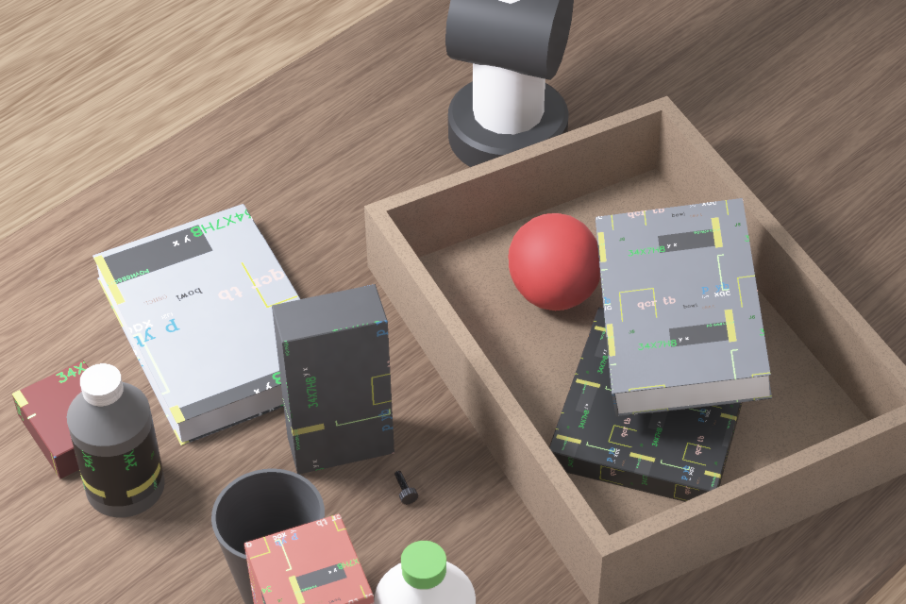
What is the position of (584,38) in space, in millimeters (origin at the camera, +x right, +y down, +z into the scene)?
(130, -260, 1827)

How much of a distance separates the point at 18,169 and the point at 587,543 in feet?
5.407

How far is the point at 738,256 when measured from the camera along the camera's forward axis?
1.485 m

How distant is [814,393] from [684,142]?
25.7cm

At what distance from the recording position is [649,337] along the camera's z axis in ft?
4.763

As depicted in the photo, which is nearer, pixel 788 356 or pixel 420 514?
pixel 420 514

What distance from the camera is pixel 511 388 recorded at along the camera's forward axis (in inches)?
60.12

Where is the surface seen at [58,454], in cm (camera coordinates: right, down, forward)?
(-31.0, 11.9, 145.2)

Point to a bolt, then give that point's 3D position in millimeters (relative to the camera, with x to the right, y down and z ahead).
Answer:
(406,492), at (-36, 148, 1444)

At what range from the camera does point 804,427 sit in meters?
1.497

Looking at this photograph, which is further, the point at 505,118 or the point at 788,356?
the point at 505,118

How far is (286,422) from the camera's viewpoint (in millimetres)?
1474

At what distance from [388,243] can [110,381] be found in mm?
285

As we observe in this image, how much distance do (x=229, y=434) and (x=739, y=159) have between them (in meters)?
0.548

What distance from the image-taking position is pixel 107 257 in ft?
5.227

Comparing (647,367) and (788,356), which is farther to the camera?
(788,356)

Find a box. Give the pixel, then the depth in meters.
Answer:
[335,377], 1.398 meters

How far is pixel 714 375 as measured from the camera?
142.0cm

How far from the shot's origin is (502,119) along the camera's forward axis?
167.2 centimetres
